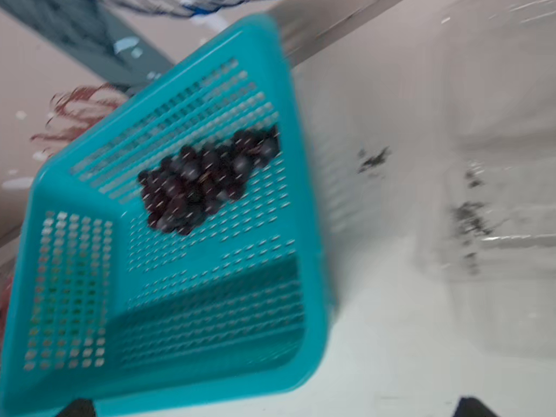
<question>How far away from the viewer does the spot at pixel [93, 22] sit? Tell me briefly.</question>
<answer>It's about 384 mm away.</answer>
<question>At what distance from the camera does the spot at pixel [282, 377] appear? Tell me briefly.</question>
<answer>Depth: 194 mm.</answer>
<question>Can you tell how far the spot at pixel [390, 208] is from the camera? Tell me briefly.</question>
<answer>That's 297 mm.</answer>
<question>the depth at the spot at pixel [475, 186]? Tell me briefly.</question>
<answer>Maybe 268 mm.</answer>
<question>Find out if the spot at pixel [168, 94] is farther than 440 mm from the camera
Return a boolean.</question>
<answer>False</answer>
